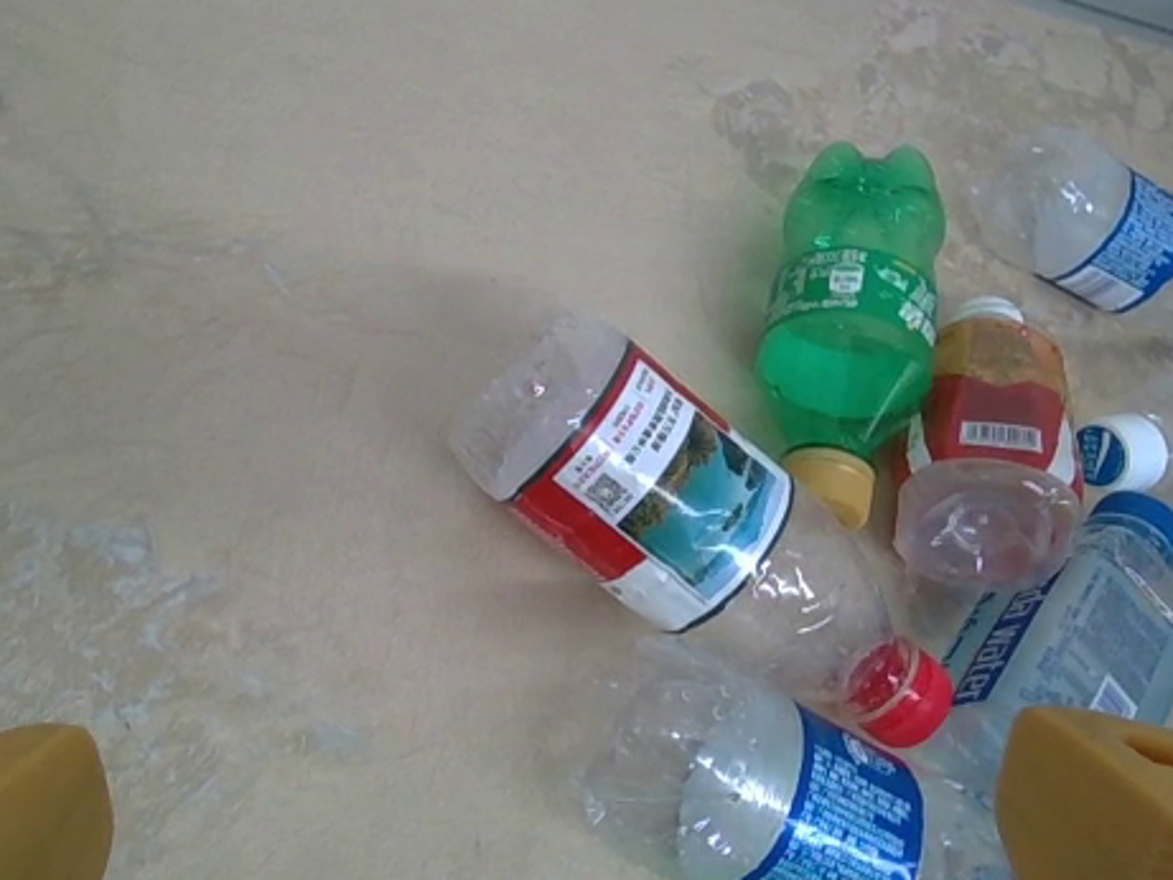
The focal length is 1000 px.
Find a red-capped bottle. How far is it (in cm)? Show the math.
Pixel: (673, 492)
Edge pixels: (656, 624), (783, 468)
Size in the image = √((783 − 656)² + (624 − 468)²) = 201 px
Physical size ≈ 5.8 cm
Depth = focal length × physical size ÷ size in the image = 1000 × 5.8 ÷ 201 = 28.9 cm
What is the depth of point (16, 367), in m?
0.284
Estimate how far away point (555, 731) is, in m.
0.297
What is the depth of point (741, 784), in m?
0.252
